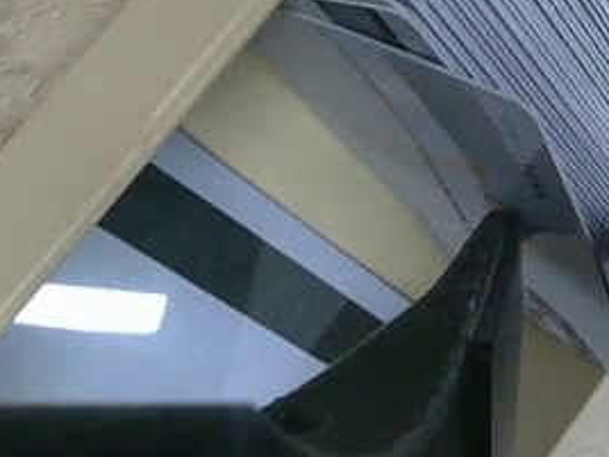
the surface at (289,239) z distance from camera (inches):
7.3
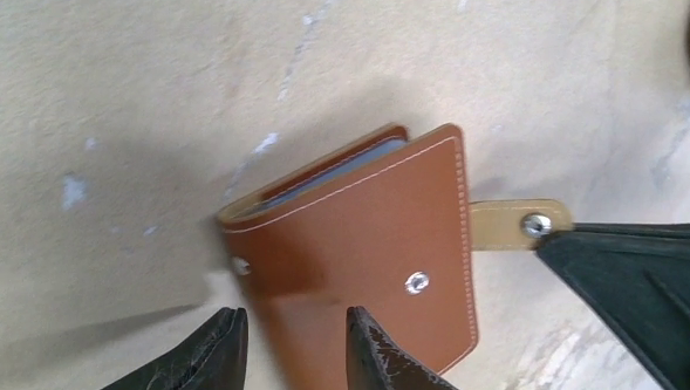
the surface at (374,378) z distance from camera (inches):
3.4
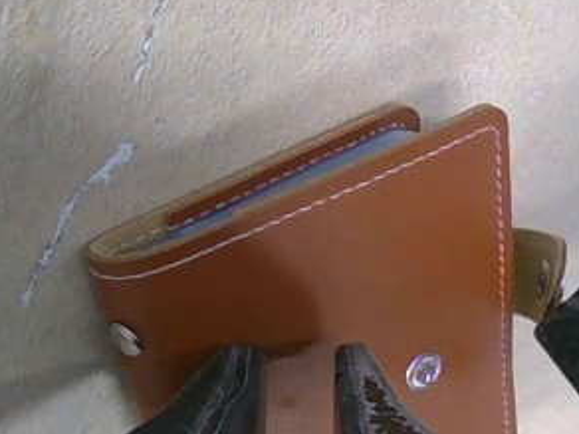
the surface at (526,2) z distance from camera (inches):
7.4
